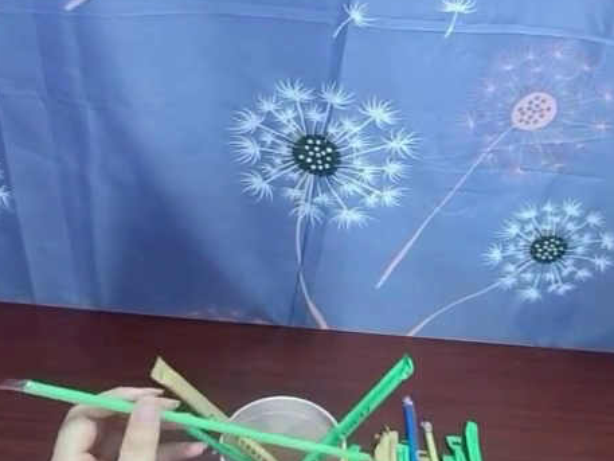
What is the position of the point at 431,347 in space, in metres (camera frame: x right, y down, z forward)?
(0.149, 0.154, 0.766)

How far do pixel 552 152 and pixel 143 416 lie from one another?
1.429 feet

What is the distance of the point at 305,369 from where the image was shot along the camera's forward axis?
678 millimetres

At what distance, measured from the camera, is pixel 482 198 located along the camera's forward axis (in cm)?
62.6

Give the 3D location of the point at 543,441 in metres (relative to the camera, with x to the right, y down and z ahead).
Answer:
(0.239, 0.235, 0.645)

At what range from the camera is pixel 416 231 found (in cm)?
65.2

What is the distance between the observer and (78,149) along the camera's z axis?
602mm

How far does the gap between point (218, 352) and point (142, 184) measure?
21.7cm

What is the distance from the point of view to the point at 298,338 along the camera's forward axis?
755 mm

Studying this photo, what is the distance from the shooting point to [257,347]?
28.46 inches

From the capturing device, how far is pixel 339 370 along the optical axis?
67.3 cm

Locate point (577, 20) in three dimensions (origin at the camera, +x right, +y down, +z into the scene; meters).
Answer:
(0.228, -0.197, 0.509)

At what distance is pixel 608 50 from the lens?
20.33 inches

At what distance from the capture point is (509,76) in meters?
0.543

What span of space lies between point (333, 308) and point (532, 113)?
32.9 centimetres
